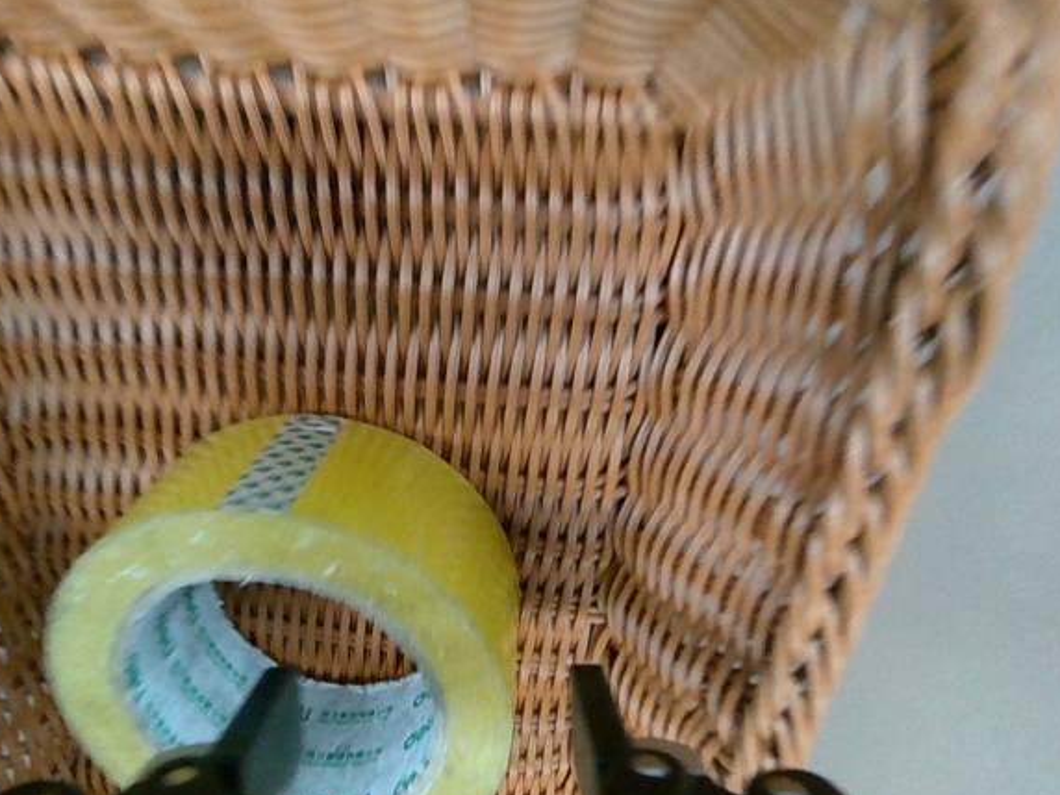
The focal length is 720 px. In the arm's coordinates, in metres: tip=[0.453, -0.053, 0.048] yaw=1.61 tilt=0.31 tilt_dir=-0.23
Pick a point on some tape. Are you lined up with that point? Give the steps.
Tape: at (338, 508)
Where the gripper would land: (433, 697)
Offset right in the image ≈ -0.018 m
Offset up in the image ≈ 0.046 m
Image right, in the arm's axes = (cos(yaw), sin(yaw)) = (cos(1.61), sin(1.61)) = (-0.039, 0.999)
Image up, in the arm's axes = (-sin(yaw), cos(yaw)) = (-0.999, -0.039)
Move = offset right × image right + offset up × image up = -0.018 × (-0.039, 0.999) + 0.046 × (-0.999, -0.039) = (-0.045, -0.020) m
Target = tip + move = (0.453, -0.053) + (-0.045, -0.020) = (0.408, -0.073) m
Length of the move = √((-0.045)² + (-0.020)²) = 0.049 m
Lined up (within 0.02 m)? 0.049 ≥ 0.02, so no
